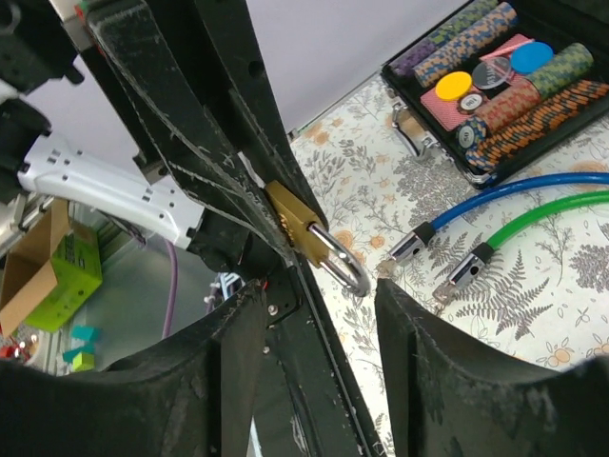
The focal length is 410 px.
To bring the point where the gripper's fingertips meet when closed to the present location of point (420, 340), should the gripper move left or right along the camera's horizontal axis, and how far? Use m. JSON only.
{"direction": "right", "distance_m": 0.018}

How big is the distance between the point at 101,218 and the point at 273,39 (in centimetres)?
61.1

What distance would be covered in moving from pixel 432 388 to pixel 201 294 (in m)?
0.646

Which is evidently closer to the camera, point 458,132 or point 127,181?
point 127,181

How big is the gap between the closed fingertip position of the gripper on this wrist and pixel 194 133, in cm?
8.3

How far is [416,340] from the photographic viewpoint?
0.281ft

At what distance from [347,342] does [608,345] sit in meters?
0.264

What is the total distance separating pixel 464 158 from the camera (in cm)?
48.1

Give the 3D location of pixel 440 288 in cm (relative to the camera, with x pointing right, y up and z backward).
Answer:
(15.0, -6.7, -44.7)

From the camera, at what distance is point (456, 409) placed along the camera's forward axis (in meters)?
0.058

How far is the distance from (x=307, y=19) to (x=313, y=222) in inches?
24.94

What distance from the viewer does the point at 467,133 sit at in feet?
1.662

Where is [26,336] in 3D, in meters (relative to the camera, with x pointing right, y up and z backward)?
(-0.737, -0.287, -1.111)

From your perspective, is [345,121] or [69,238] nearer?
[345,121]

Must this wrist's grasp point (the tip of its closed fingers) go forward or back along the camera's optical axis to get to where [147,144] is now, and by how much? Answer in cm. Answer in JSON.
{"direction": "forward", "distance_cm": 6.4}

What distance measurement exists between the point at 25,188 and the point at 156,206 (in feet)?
0.460

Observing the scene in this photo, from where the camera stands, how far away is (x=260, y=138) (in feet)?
0.611

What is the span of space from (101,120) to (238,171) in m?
0.642

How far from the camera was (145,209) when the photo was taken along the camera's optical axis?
488 millimetres

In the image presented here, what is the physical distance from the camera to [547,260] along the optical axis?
413 mm

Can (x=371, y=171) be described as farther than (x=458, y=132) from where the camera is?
Yes

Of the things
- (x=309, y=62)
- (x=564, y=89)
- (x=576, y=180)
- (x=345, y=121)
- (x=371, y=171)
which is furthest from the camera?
(x=309, y=62)

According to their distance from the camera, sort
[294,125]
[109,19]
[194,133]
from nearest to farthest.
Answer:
1. [109,19]
2. [194,133]
3. [294,125]

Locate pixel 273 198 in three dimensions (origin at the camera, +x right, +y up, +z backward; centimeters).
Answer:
(-1.4, 1.3, -18.7)

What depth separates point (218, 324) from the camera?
9.9cm

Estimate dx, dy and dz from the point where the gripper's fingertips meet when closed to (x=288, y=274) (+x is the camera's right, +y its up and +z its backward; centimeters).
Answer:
(-2.8, -4.6, -44.2)

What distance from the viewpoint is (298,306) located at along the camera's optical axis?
1.835 feet
